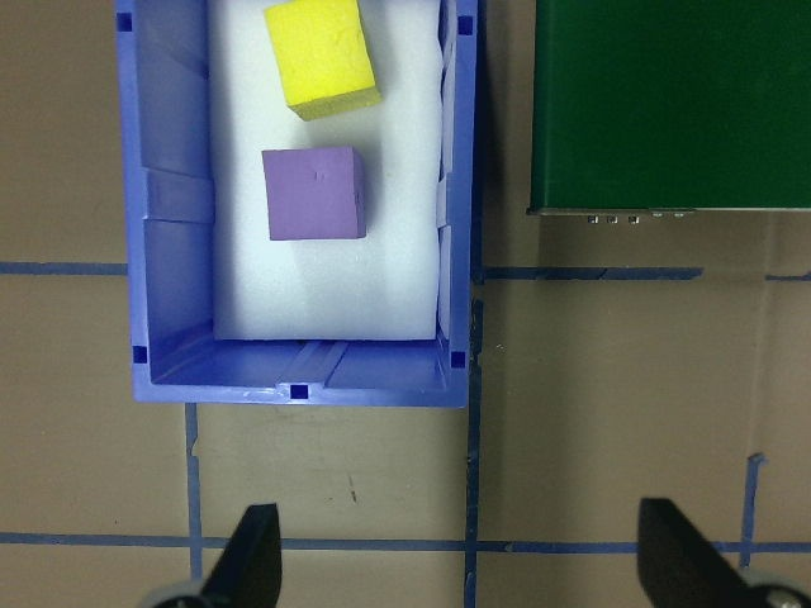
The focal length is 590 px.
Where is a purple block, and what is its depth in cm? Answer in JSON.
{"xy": [317, 183], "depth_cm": 38.3}
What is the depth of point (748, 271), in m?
0.48
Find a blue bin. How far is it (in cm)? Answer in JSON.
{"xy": [181, 364], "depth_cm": 39.5}
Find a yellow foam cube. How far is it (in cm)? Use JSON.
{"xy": [317, 34], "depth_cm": 37.1}
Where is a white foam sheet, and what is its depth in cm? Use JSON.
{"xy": [368, 288], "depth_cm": 45.1}
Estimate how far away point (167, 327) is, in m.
0.38
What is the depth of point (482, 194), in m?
0.47
